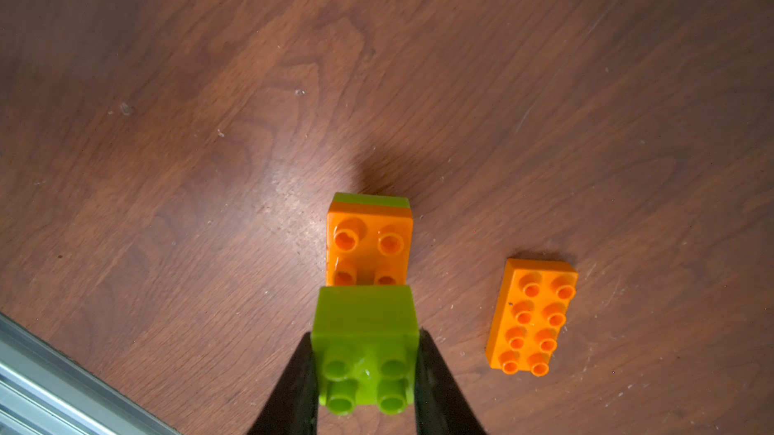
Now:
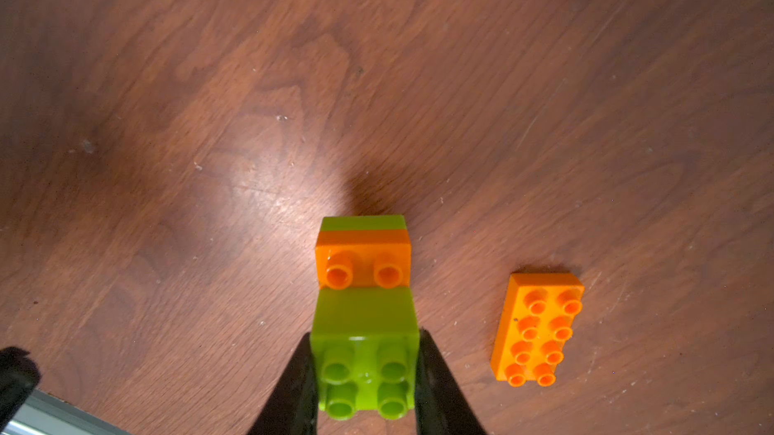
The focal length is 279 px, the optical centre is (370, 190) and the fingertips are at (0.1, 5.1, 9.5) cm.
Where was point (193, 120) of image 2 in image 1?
[221, 90]
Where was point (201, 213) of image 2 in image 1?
[219, 179]
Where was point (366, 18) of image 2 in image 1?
[381, 5]
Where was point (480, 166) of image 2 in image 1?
[478, 150]
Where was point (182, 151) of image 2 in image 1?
[208, 118]
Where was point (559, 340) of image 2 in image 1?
[553, 328]
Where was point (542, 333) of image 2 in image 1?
[536, 319]
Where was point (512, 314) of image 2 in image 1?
[507, 297]
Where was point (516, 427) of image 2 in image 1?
[510, 425]
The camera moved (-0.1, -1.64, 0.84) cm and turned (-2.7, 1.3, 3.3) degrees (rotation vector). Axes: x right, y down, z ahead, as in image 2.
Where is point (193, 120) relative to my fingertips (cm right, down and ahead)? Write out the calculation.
Same point in image 1: (221, 90)
Lens distortion: small
Without the rotation = (221, 90) rotated by (2.7, -1.3, -3.3) degrees = (204, 83)
Parallax in y = 83 - 120 = -37 px
Pixels from centre = 83 - 190 = -107 px
Depth = (focal length * move down - pixels from centre * move ahead) / parallax = (279 * (-1.64) - (-107) * 0.84) / (-37) = (-457.56 - (-89.88)) / (-37) = -367.68 / (-37) = 9.9 cm
Right of the camera ≈ -6.3 cm
Down from the camera ≈ -2.3 cm
From the fingertips = (right, down, depth) - fingertips = (-6.3, -2.3, 9.9) - (0.1, 5.1, 9.5) = (-6.4, -7.4, 0.4) cm
Between the fingers? no
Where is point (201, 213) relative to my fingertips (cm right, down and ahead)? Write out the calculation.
Same point in image 1: (219, 179)
Lens distortion: small
Without the rotation = (219, 179) rotated by (2.7, -1.3, -3.3) degrees = (210, 175)
Parallax in y = 175 - 213 = -38 px
Pixels from centre = 175 - 190 = -15 px
Depth = (focal length * move down - pixels from centre * move ahead) / parallax = (279 * (-1.64) - (-15) * 0.84) / (-38) = (-457.56 - (-12.6)) / (-38) = -444.96 / (-38) = 11.7 cm
Right of the camera = (x - centre x) * depth / focal length = (201 - 370) * 11.7 / 279 = -7.1 cm
Down from the camera = (y - centre y) * depth / focal length = (213 - 190) * 11.7 / 279 = 1.0 cm
From the fingertips = (right, down, depth) - fingertips = (-7.1, 1.0, 11.7) - (0.1, 5.1, 9.5) = (-7.2, -4.1, 2.2) cm
Between the fingers? no
